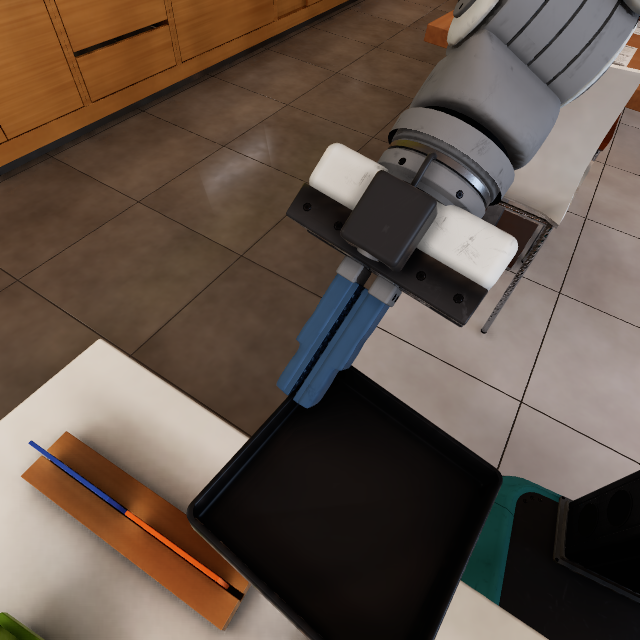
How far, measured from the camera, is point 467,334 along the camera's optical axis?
1.43 m

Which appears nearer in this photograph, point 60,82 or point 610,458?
point 610,458

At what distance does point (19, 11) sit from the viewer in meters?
1.56

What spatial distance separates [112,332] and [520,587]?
127.6 cm

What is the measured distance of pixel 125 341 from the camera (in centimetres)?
132.5

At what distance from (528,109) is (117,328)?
1.40 metres

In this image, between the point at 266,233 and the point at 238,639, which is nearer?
the point at 238,639

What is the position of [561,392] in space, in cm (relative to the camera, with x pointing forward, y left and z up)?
(131.7, -77.0, -23.1)

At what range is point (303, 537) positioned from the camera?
0.687ft

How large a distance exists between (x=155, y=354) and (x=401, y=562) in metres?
1.23

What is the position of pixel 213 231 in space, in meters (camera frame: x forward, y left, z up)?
(1.664, 0.429, 0.356)

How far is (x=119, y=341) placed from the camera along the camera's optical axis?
132.4 centimetres

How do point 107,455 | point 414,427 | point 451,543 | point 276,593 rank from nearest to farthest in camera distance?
point 276,593 < point 451,543 < point 414,427 < point 107,455

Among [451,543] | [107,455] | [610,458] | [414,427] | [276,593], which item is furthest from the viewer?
[610,458]

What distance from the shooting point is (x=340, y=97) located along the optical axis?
2433 millimetres

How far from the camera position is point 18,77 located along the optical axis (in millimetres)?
1652

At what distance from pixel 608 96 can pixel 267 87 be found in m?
2.06

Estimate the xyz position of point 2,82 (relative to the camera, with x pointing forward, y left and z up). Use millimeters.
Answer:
(1614, 1241, 928)

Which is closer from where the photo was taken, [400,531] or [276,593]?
[276,593]

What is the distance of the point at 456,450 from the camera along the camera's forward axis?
235 millimetres

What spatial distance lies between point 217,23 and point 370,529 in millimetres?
2863

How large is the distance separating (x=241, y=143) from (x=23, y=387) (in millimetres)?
1459

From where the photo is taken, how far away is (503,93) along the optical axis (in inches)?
7.26
